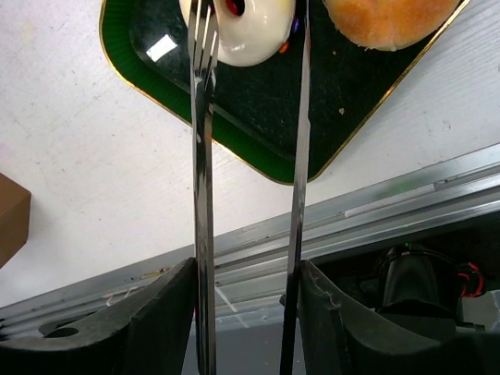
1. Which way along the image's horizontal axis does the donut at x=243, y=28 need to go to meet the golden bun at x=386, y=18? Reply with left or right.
right
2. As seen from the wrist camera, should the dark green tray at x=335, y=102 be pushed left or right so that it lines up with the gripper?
left
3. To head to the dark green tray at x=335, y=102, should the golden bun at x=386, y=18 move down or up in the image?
down
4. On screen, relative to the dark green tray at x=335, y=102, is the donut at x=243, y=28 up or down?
up
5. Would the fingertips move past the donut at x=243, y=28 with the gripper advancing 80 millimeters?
no
